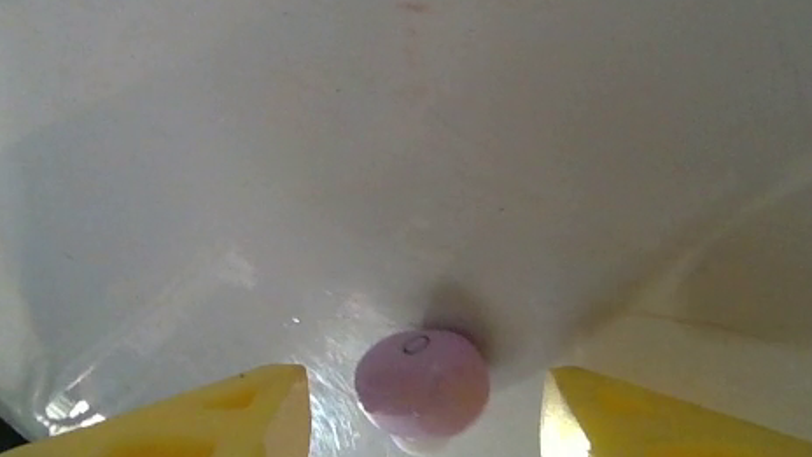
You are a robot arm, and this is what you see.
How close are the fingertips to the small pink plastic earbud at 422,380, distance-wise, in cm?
About 0.2 cm straight-line.

